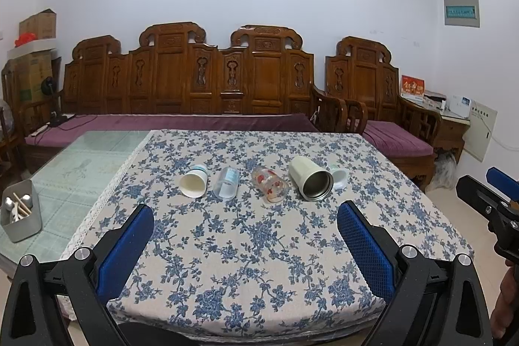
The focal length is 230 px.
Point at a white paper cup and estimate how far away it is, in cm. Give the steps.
Pixel: (193, 183)
Edge pixels: (180, 179), (207, 182)
Size in pixels = sqrt((207 - 180)**2 + (182 - 179)**2) = 27 px
Physical size ~ 7.0 cm
Distance from the camera = focal length * physical size / size in pixels = 230 * 7.0 / 27 = 59.6 cm
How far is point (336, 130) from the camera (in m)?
1.152
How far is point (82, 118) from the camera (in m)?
1.466
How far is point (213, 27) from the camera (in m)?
1.528
